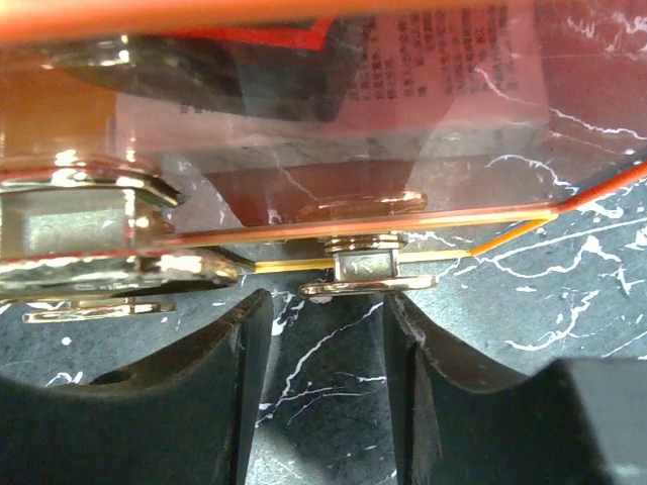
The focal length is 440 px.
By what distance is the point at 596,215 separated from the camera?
0.165 metres

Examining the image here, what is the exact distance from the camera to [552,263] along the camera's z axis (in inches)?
6.45

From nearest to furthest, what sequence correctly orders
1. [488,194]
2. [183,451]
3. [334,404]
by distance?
[183,451] < [488,194] < [334,404]

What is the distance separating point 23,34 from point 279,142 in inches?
1.20

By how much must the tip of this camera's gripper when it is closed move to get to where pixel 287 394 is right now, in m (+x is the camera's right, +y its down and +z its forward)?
(-0.014, 0.038, 0.015)

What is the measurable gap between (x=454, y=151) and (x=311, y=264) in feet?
0.338

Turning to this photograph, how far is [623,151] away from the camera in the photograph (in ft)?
0.223

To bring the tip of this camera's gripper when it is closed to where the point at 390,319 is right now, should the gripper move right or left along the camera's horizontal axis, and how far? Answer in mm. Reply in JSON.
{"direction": "right", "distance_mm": 18}

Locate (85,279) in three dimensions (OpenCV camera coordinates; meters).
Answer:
(-0.036, 0.006, 0.069)

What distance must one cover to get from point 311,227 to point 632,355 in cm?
13.8

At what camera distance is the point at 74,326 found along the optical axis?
0.575ft

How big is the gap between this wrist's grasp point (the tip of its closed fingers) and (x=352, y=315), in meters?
0.022

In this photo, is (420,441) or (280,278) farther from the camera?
(280,278)

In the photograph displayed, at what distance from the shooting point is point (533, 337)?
0.160 meters

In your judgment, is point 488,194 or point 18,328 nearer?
point 488,194

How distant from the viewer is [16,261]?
0.066 m

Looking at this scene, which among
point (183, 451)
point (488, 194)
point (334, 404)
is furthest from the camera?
point (334, 404)

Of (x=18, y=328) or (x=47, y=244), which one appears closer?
(x=47, y=244)

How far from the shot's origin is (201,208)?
0.285ft

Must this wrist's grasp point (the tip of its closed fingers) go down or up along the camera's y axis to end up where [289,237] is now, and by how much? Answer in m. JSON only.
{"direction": "up", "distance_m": 0.020}

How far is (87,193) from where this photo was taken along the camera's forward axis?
0.216 ft

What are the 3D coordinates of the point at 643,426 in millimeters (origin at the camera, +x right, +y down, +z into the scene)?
(23, 13, 29)

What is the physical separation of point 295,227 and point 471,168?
1.66 inches

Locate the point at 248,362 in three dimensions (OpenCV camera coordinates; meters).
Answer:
(-0.018, 0.030, 0.109)

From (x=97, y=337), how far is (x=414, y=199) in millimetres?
144

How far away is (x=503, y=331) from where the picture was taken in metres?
0.161
